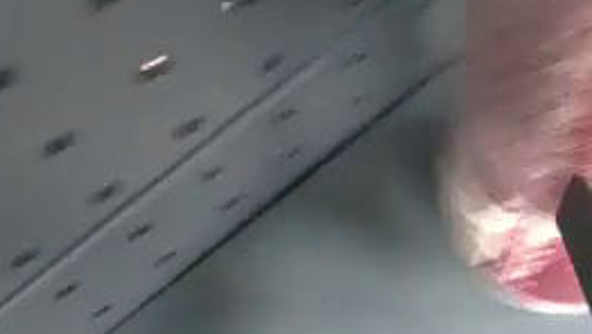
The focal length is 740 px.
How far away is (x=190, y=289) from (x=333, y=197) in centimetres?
5.4

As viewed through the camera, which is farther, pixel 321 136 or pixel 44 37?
pixel 321 136

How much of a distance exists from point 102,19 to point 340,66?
8.4cm

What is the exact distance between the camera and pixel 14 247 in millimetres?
164

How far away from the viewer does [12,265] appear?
0.552ft

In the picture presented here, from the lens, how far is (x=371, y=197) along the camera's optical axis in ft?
0.774

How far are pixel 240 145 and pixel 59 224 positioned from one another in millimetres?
54

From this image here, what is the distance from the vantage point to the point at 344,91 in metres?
0.215

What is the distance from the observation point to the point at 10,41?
124mm

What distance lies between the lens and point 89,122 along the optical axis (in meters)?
0.152

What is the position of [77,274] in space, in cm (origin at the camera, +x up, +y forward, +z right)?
(-2.8, 18.9, -5.7)

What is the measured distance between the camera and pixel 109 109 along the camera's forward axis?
0.504 feet

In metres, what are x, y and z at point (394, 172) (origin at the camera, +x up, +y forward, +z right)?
(-0.002, 0.239, 0.030)

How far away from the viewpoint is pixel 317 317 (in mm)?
222

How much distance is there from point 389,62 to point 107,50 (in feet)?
0.335

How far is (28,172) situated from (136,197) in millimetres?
37

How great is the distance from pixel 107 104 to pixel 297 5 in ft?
0.162

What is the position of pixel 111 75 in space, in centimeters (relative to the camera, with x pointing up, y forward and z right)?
(1.8, 14.7, -3.7)

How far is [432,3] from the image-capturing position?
21.3 cm
